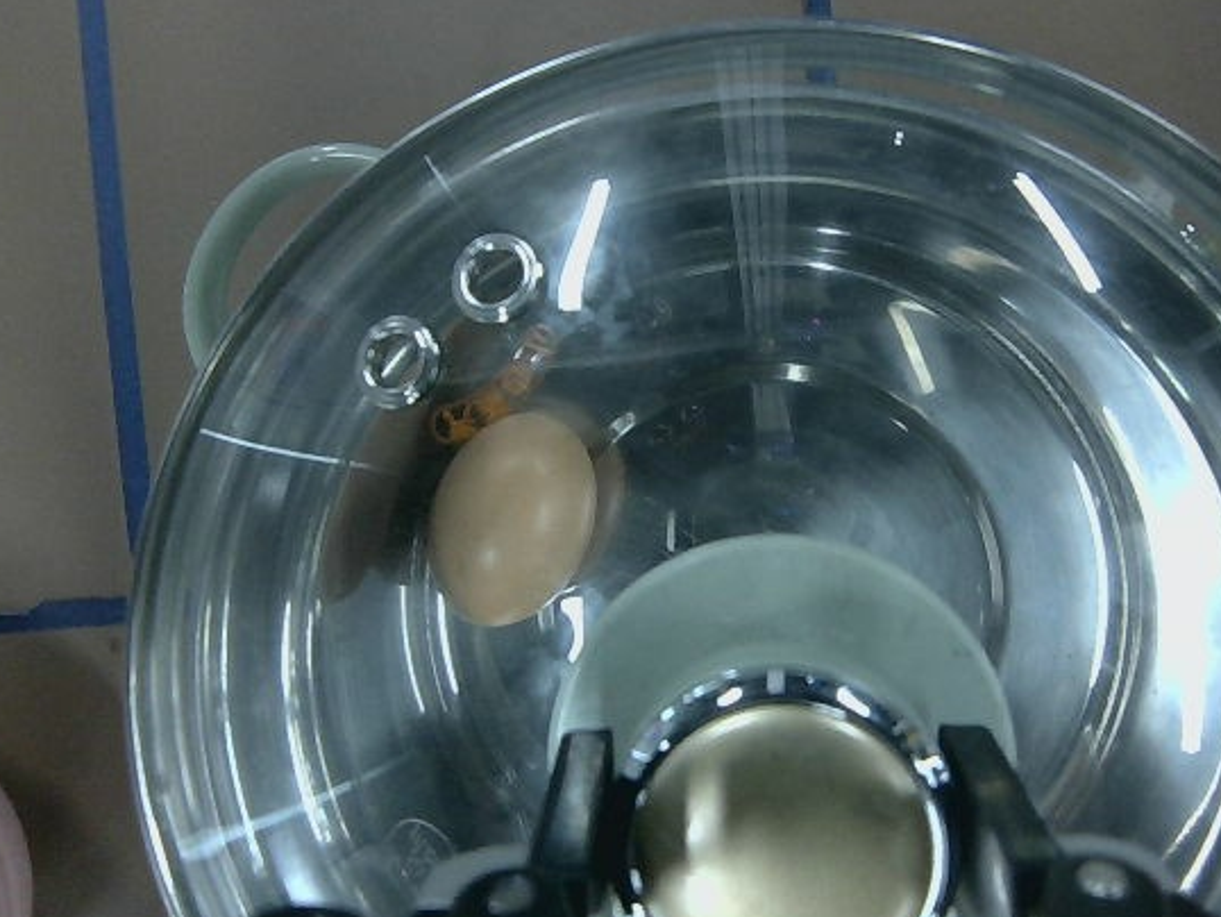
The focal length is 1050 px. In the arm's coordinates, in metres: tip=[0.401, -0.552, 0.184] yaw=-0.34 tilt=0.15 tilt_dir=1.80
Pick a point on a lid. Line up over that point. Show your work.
Lid: pixel (899, 298)
Spot straight below the gripper: (774, 793)
Offset right in the picture ≈ 0.030 m
Offset up in the picture ≈ 0.088 m
Picture right, in the arm's axes = (cos(yaw), sin(yaw)) = (cos(-0.34), sin(-0.34)) = (0.943, -0.333)
Picture up, in the arm's axes = (-sin(yaw), cos(yaw)) = (0.333, 0.943)
Move = offset right * picture right + offset up * picture up = 0.030 * (0.943, -0.333) + 0.088 * (0.333, 0.943) = (0.058, 0.073) m
New position = tip + move = (0.401, -0.552) + (0.058, 0.073) = (0.459, -0.479) m
Length of the move = sqrt(0.058^2 + 0.073^2) = 0.093 m
Lined up before moving (within 0.02 m)? 0.093 >= 0.02, so no
